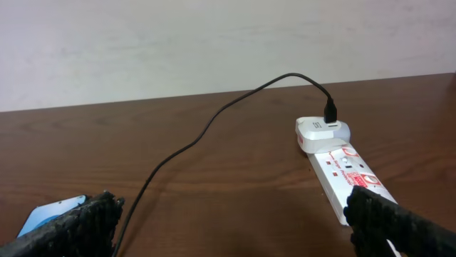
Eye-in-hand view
Operator: How far do I shift left or right to line up with the white plug at pixel (322, 136)? Reply in plain English.
Robot: Roughly 5 in to the right for the white plug at pixel (322, 136).
Operator: Please estimate how far the white plug at pixel (322, 136) lies ahead of the gripper tips along its pointing axis. Reply in plain English.
Robot: Around 8 in forward.
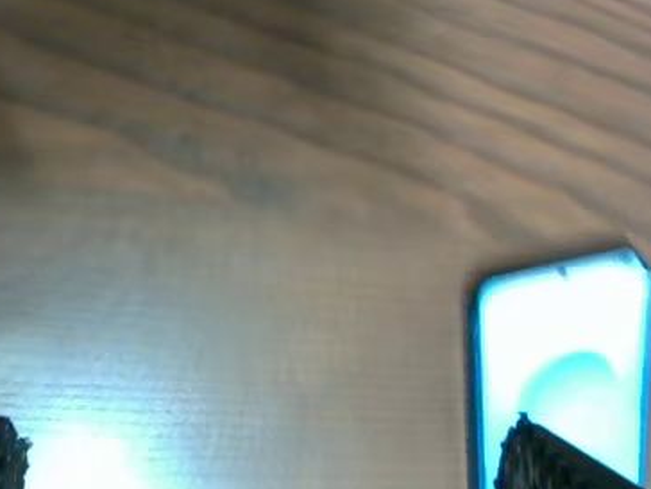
Operator: How far do I shift left or right to line up with the phone at pixel (558, 325)? Reply in plain English.
Robot: Roughly 4 in to the right for the phone at pixel (558, 325).
Operator: Please estimate how far the phone at pixel (558, 325) lies ahead of the gripper tips along its pointing axis. Reply in plain English.
Robot: Around 4 in forward.
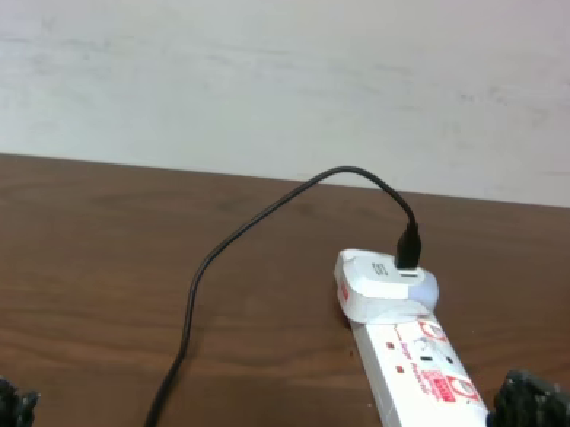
Operator: How far do I shift left or right to line up with the white adapter at pixel (430, 404)? Reply in plain English.
Robot: Roughly 4 in to the right for the white adapter at pixel (430, 404).
Operator: Please estimate how far the white adapter at pixel (430, 404) lies ahead of the gripper tips along its pointing axis. Reply in plain English.
Robot: Around 6 in forward.
